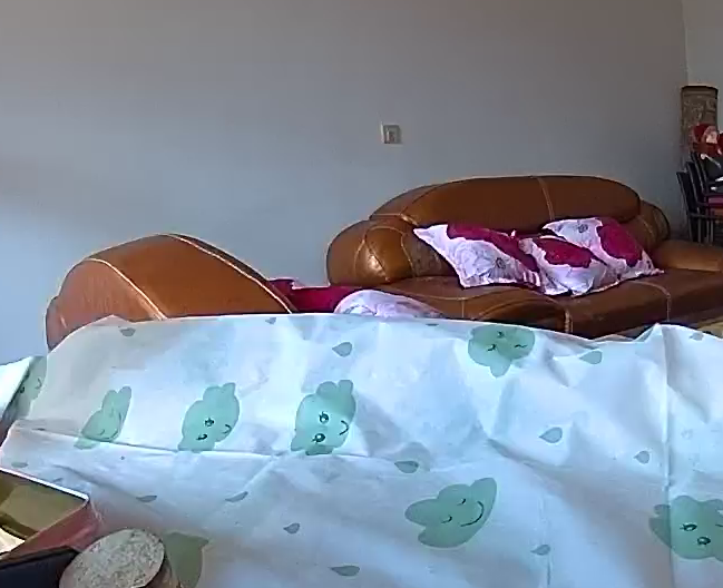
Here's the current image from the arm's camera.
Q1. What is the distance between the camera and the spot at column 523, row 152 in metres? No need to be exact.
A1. 3.6 meters

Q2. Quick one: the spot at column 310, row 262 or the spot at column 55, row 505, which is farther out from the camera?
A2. the spot at column 310, row 262

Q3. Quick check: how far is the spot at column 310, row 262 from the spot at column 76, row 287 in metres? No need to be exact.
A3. 1.4 meters

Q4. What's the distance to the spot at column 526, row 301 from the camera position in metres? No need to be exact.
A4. 2.4 meters

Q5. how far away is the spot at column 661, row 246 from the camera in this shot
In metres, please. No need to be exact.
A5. 3.5 meters

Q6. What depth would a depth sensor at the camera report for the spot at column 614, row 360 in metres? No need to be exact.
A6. 0.4 meters

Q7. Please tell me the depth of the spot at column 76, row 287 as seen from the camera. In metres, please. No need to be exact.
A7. 1.7 meters

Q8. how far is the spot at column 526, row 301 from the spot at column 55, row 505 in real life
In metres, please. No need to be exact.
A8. 2.2 meters

